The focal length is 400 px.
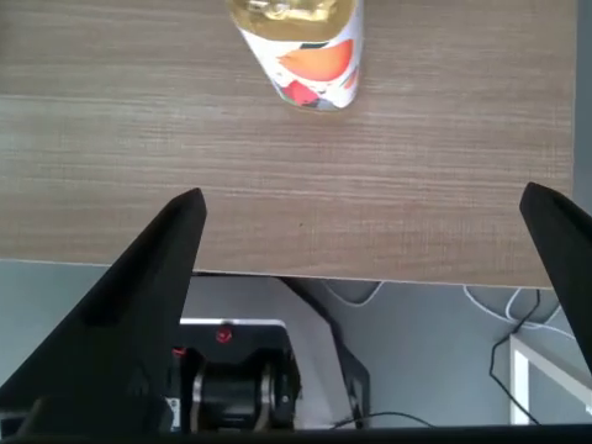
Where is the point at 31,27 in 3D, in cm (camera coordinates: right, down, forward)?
(-22.1, -16.3, 35.4)

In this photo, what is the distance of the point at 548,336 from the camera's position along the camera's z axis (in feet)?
3.254

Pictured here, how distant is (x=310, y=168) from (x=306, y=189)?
0.017 m

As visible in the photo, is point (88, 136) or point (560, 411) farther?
point (560, 411)

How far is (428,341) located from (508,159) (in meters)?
0.819

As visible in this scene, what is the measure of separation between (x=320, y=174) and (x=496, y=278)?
0.510 ft

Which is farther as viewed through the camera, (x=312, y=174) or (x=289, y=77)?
(x=312, y=174)

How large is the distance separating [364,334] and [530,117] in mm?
833

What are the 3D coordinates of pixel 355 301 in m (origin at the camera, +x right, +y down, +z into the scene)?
(0.159, 0.208, 1.049)

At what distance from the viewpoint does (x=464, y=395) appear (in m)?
0.985

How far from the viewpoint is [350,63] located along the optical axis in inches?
9.03

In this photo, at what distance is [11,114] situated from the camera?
0.352 meters

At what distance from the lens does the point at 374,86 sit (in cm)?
30.9

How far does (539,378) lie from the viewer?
95.8 centimetres

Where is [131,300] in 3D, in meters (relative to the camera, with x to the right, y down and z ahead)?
(-0.033, 0.016, 0.083)

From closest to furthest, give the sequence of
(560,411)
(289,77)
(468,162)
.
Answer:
(289,77), (468,162), (560,411)

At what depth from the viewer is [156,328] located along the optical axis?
0.294 feet

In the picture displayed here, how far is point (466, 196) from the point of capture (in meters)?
0.298

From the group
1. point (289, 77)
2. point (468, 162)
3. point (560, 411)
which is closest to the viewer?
point (289, 77)

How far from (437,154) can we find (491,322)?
2.785 ft

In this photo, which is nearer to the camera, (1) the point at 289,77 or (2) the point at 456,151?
(1) the point at 289,77

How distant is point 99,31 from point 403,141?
266 millimetres

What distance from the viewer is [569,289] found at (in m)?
0.093
